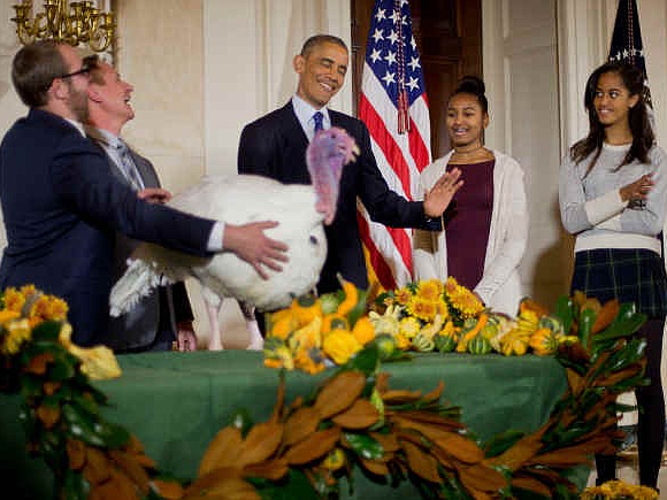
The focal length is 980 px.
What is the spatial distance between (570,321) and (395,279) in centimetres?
239

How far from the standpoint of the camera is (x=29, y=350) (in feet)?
5.67

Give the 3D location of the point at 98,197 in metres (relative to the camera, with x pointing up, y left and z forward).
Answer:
(0.12, 0.54, 2.26)

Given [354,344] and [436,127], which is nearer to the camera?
[354,344]

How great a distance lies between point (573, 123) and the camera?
6.12 metres

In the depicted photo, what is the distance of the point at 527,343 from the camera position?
2.50 metres

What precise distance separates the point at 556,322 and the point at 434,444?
63 centimetres

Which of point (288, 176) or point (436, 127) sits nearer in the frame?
point (288, 176)

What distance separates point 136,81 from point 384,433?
3258 mm

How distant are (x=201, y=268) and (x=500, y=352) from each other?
32.1 inches

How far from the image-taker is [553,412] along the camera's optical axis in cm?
240

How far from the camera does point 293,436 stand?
1819 millimetres

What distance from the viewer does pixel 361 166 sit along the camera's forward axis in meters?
3.03

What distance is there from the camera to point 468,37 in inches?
270

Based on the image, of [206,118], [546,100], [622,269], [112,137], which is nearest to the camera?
[112,137]

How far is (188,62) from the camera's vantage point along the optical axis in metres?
4.96

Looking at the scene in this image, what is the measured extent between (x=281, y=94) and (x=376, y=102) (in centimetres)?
51

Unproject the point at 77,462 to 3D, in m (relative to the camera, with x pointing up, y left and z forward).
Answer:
(-0.36, 0.43, 1.64)

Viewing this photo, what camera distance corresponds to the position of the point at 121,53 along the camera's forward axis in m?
4.77

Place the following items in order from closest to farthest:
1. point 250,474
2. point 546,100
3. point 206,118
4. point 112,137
1. point 250,474
2. point 112,137
3. point 206,118
4. point 546,100

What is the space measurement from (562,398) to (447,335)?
38cm

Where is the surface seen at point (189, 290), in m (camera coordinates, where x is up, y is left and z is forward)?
(-0.20, 0.71, 4.81)
